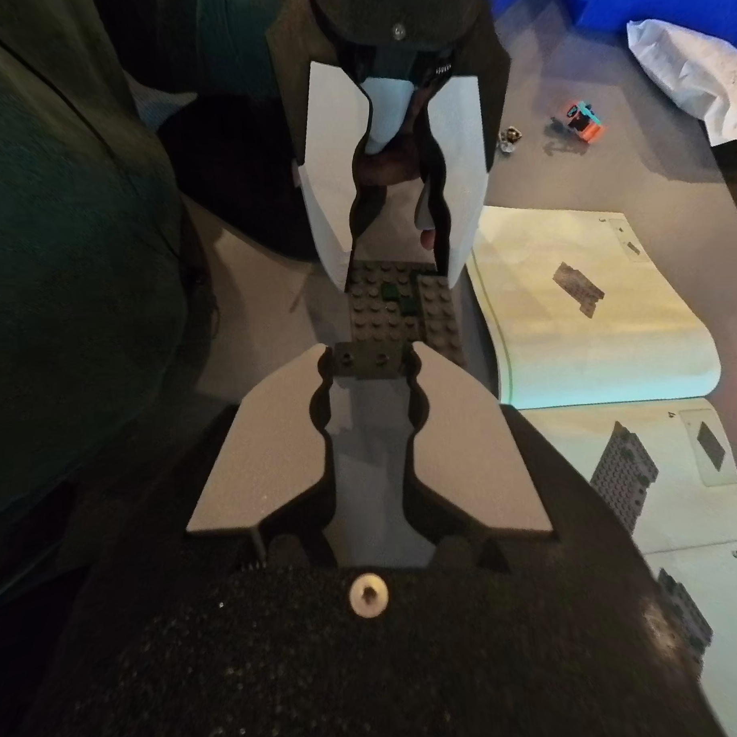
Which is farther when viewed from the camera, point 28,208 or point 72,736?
point 28,208

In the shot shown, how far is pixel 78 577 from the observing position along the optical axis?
16.4cm

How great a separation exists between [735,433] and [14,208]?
0.44m

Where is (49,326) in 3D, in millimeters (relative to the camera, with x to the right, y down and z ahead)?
(-122, -16, 125)

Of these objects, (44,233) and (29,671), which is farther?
(29,671)

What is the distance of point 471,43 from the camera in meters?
0.14

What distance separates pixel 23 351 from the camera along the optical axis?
0.12 meters

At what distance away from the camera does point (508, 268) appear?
0.27 meters

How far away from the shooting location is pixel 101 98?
164 millimetres

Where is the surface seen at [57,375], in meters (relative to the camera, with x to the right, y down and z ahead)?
(-0.126, 0.003, 0.132)

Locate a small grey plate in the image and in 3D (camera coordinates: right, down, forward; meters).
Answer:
[367, 360], at (0.000, -0.003, 0.143)

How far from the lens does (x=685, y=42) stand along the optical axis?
0.37 metres

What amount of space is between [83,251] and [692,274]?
0.46m

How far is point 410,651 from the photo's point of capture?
4.4 centimetres

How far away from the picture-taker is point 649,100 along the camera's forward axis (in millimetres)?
392

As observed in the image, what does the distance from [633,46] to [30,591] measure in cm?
76.2

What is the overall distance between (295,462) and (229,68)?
0.987 feet

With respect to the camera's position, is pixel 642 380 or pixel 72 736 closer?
pixel 72 736
